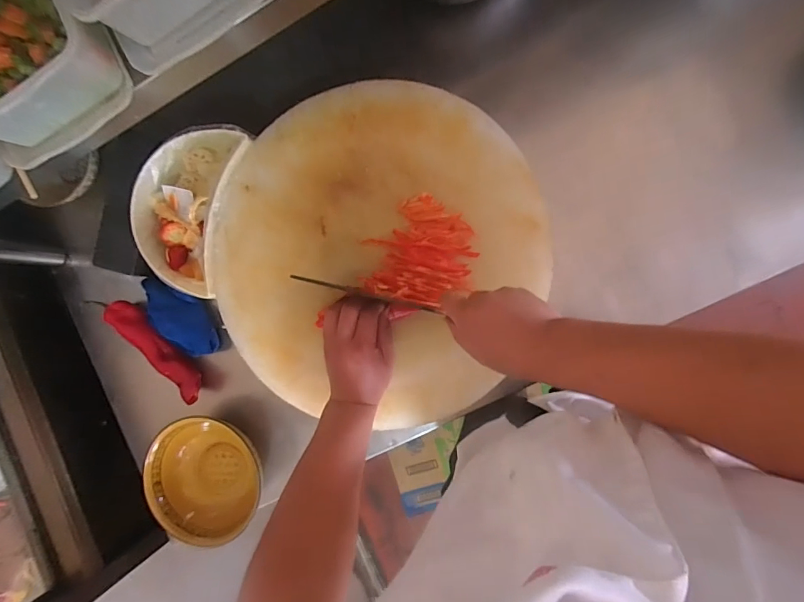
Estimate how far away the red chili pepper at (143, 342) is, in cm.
68.0
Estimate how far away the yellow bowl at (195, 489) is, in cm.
66.2
